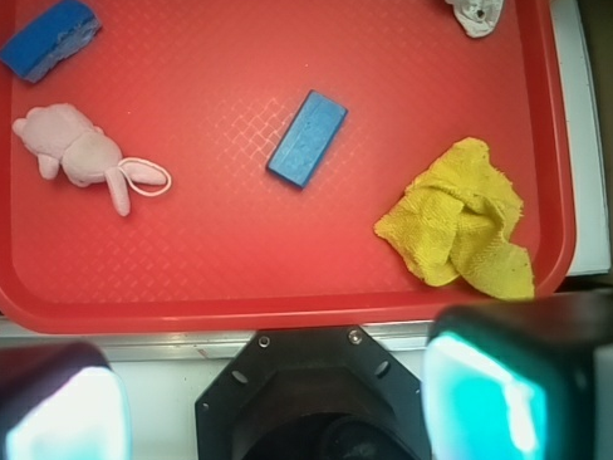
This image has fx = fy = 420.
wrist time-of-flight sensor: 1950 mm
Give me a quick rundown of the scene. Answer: A red tray with a textured base holds a few small items, including a pink plush toy, blue pieces and a crumpled yellow cloth. A white item is partly cut off at the top edge. Dark gripper hardware shows along the bottom, with bright, bluish glare on both sides.
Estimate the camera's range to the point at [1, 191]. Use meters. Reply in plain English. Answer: 0.275 m from the camera.
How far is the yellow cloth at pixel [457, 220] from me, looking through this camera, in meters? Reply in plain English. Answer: 0.274 m from the camera.
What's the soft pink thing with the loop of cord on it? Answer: It's a small plush toy animal.
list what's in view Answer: Red tray, pink plush toy, two blue blocks, yellow cloth, partial white item, gripper parts
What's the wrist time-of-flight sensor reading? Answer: It's reading 1950 mm.
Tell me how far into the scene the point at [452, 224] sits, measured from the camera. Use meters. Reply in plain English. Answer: It's about 0.271 m away.
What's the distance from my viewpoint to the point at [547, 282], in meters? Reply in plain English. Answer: The camera is 0.285 m from the point at [547, 282].
